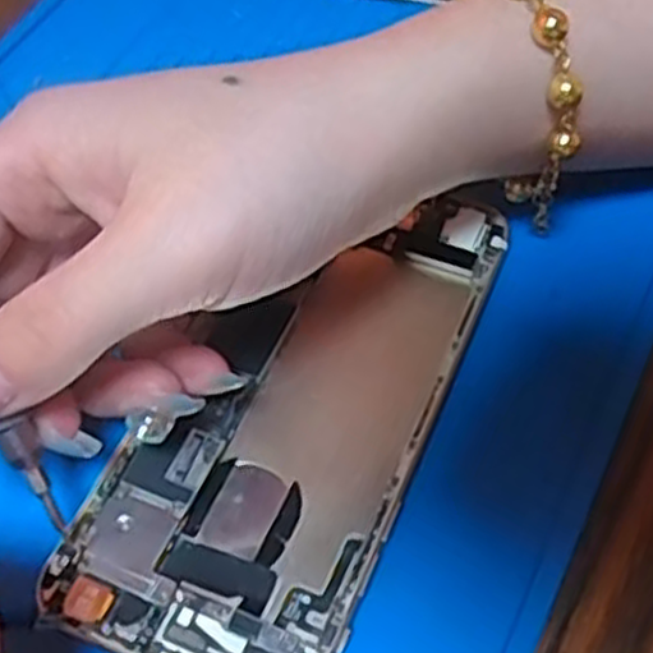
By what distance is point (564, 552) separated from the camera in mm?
211

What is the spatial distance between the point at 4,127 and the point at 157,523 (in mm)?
92

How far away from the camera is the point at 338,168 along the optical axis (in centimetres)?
18.6

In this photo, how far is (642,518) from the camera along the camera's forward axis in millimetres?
214

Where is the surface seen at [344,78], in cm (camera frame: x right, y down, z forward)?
(0.4, -5.1, 19.2)

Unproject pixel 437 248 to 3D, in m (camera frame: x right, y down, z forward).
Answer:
(0.030, -0.021, 0.251)

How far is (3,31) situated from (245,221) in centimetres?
19.7

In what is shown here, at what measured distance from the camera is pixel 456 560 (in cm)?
21.0

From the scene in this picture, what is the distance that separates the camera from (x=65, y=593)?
8.42 inches

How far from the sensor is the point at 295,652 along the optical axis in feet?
0.666

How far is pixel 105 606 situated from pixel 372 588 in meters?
0.057

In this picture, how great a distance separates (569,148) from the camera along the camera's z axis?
0.211 metres

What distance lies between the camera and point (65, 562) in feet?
0.716

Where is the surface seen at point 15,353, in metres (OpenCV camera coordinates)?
(-0.058, 0.005, 0.184)

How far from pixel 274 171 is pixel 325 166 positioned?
0.011 meters

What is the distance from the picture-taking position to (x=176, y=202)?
0.176 meters

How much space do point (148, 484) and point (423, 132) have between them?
0.102 metres
